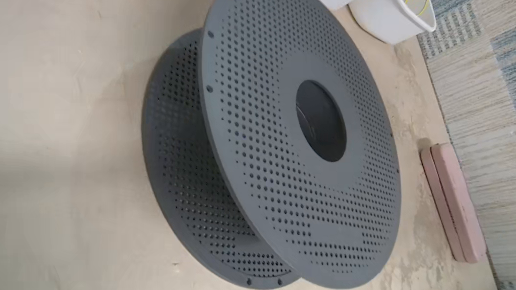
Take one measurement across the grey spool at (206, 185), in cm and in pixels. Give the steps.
Actual size ≈ 15.4 cm
Endpoints: (157, 62), (246, 286)
Size in pixels = √((246 − 157)² + (286 − 62)²) = 241 px
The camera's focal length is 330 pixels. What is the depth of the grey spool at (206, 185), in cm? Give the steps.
Depth = focal length × actual size ÷ size in pixels = 330 × 15.4 ÷ 241 = 21.1 cm
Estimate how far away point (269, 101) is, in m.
0.186
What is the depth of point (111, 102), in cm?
19.7
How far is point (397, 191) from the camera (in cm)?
26.4
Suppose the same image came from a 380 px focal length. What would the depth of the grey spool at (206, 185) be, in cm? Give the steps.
Depth = focal length × actual size ÷ size in pixels = 380 × 15.4 ÷ 241 = 24.3 cm
